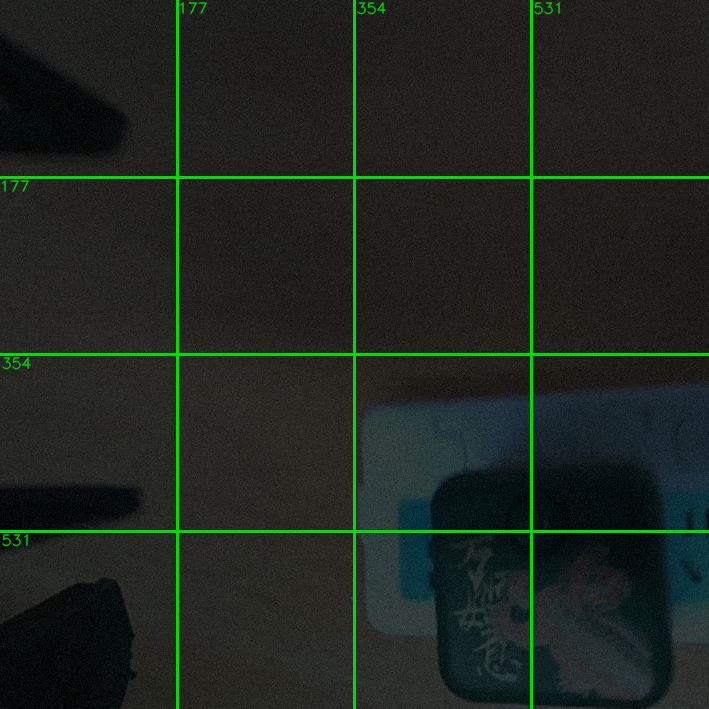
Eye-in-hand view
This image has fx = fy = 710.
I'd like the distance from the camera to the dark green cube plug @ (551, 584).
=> 6.6 inches.
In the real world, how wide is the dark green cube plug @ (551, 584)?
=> 2.2 inches.
